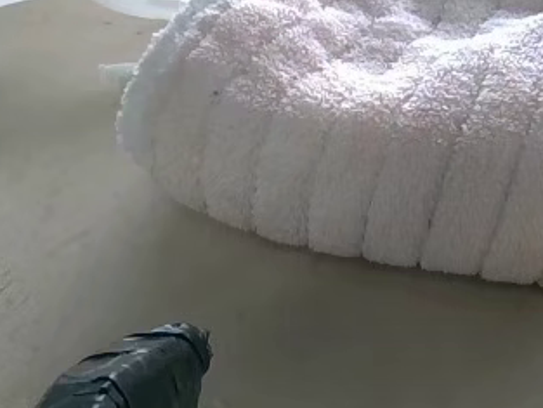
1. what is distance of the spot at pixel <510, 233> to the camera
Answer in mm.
127 millimeters
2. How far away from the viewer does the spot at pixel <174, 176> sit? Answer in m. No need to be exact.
0.15 meters
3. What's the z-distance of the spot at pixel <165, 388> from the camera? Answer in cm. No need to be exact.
8 centimeters
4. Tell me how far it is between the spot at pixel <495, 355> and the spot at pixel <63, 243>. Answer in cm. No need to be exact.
11 centimeters
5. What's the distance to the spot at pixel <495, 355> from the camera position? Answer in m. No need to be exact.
0.14 meters
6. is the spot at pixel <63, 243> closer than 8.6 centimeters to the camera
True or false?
false
